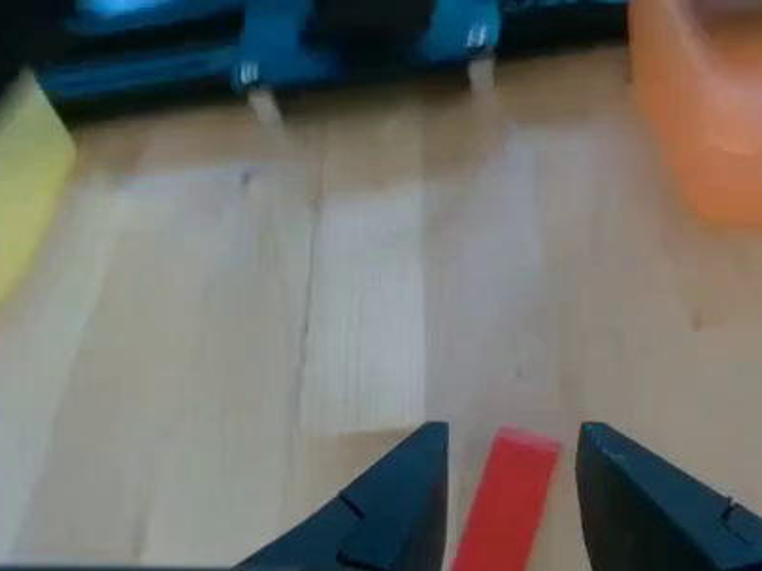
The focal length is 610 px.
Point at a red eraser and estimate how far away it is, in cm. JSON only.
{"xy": [508, 500], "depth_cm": 18.7}
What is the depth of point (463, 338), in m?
0.222
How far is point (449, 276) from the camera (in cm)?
23.7
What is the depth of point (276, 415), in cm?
21.6
